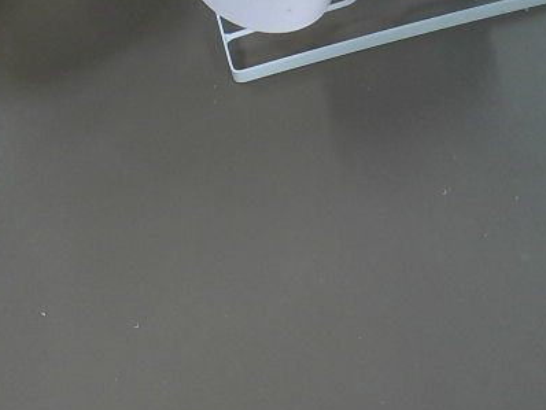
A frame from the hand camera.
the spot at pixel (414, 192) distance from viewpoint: 38.1 cm
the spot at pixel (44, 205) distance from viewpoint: 39.3 cm
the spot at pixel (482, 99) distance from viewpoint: 39.3 cm
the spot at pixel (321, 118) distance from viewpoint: 39.6 cm
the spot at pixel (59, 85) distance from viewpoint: 41.3 cm
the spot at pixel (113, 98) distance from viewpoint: 40.8 cm
